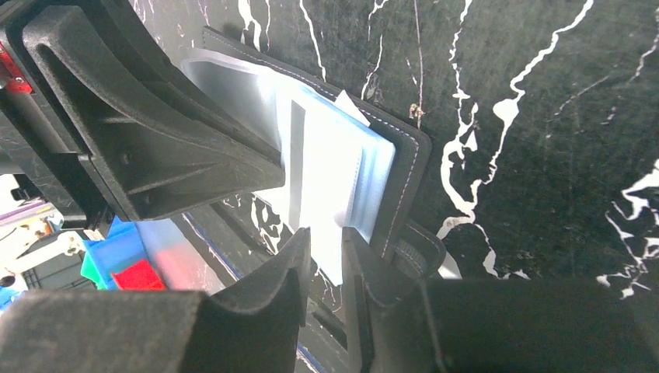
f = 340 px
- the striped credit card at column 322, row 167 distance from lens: 0.158 m
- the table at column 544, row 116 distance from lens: 0.094 m
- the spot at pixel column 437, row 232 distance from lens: 0.139 m
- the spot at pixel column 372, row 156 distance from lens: 0.133 m
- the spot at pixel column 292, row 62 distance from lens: 0.163 m
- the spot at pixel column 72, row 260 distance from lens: 2.301 m
